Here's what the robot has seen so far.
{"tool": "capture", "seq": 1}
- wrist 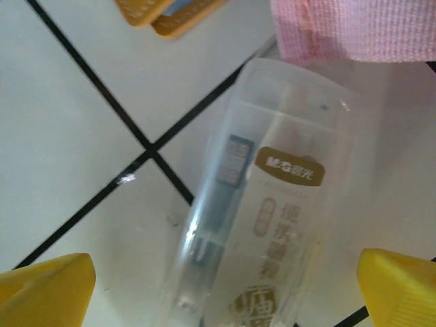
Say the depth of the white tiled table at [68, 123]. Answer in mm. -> ~116 millimetres
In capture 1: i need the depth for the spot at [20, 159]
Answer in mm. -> ~120 millimetres
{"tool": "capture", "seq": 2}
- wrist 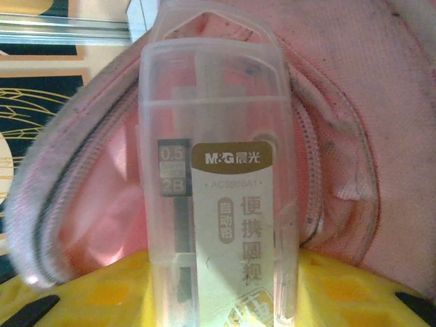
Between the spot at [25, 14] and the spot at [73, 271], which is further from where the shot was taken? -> The spot at [25, 14]
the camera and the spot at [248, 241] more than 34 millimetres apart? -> Yes
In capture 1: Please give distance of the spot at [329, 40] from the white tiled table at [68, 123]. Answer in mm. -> ~111 millimetres
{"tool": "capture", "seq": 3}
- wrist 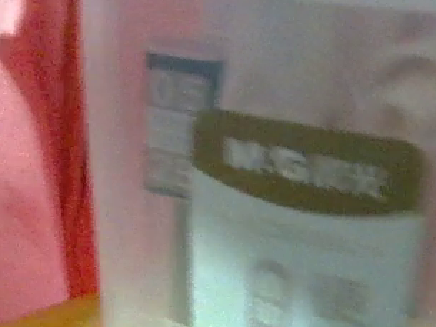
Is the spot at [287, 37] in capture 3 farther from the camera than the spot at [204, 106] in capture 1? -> No
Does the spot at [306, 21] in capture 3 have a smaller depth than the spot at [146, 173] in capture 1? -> Yes
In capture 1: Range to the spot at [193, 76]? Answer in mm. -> ~107 millimetres
